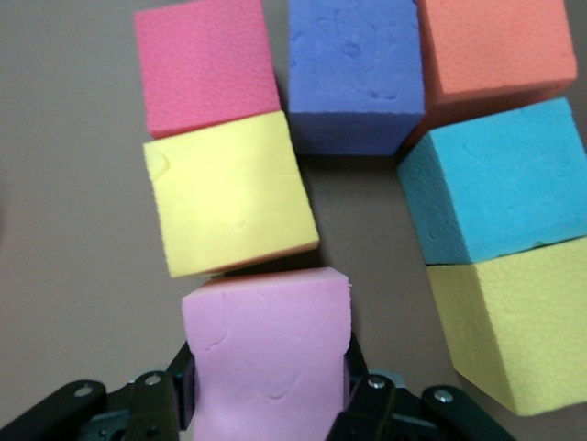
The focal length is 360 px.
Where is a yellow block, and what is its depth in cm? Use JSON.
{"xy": [233, 206], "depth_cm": 14.9}
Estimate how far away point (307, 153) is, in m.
0.213
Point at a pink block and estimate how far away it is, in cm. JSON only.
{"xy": [204, 55], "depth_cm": 15.8}
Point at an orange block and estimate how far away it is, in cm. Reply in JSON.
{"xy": [498, 55], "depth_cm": 15.1}
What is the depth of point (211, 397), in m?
0.128
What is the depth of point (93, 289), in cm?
20.7
